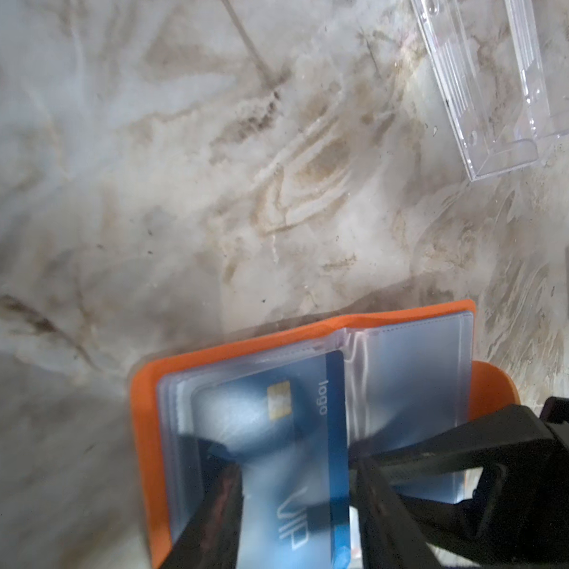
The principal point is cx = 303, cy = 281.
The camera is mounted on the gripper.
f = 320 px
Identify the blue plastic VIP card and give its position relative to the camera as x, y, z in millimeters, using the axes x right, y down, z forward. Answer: (-8, 36, 102)
